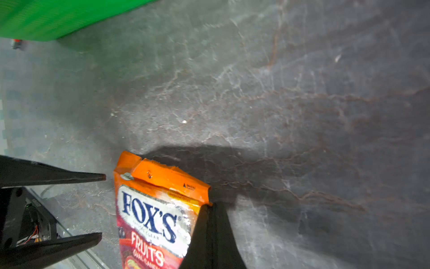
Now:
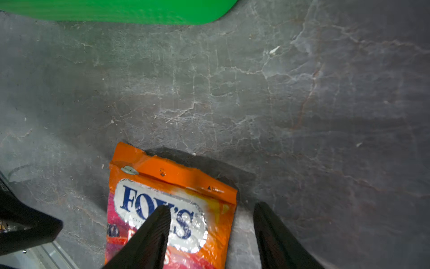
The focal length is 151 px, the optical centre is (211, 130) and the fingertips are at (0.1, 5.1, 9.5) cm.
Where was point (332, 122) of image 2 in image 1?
[306, 45]
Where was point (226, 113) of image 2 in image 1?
[205, 72]
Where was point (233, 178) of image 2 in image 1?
[223, 134]
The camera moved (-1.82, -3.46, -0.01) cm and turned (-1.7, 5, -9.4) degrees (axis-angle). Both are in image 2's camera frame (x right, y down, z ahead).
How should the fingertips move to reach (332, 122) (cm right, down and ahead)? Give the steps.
Match in image 1: (306, 45)
Lens distortion: small
With the camera's turn undone = (306, 45) rotated by (1.7, -5, 9.4) degrees = (302, 59)
Parallax in y = 59 - 122 = -63 px
Pixels from centre = 59 - 130 = -71 px
Depth = (focal length * move down - pixels from centre * move ahead) / parallax = (151 * (-3.46) - (-71) * (-0.01)) / (-63) = (-522.46 - 0.71) / (-63) = -523.17 / (-63) = 8.3 cm
Right of the camera = (x - centre x) * depth / focal length = (332 - 211) * 8.3 / 151 = 6.7 cm
Down from the camera = (y - centre y) * depth / focal length = (122 - 130) * 8.3 / 151 = -0.4 cm
From the fingertips = (right, down, depth) - fingertips = (6.7, -0.4, 8.3) - (0.1, 5.1, 9.5) = (6.6, -5.5, -1.2) cm
Would the fingertips close on that exact spot? no
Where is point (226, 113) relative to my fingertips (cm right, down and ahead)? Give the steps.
Match in image 1: (205, 72)
Lens distortion: small
With the camera's turn undone = (205, 72) rotated by (1.7, -5, 9.4) degrees = (202, 65)
Parallax in y = 65 - 113 = -48 px
Pixels from centre = 65 - 130 = -65 px
Depth = (focal length * move down - pixels from centre * move ahead) / parallax = (151 * (-3.46) - (-65) * (-0.01)) / (-48) = (-522.46 - 0.65) / (-48) = -523.11 / (-48) = 10.9 cm
Right of the camera = (x - centre x) * depth / focal length = (226 - 211) * 10.9 / 151 = 1.1 cm
Down from the camera = (y - centre y) * depth / focal length = (113 - 130) * 10.9 / 151 = -1.2 cm
From the fingertips = (right, down, depth) - fingertips = (1.1, -1.2, 10.9) - (0.1, 5.1, 9.5) = (1.0, -6.3, 1.4) cm
Would the fingertips close on that exact spot? no
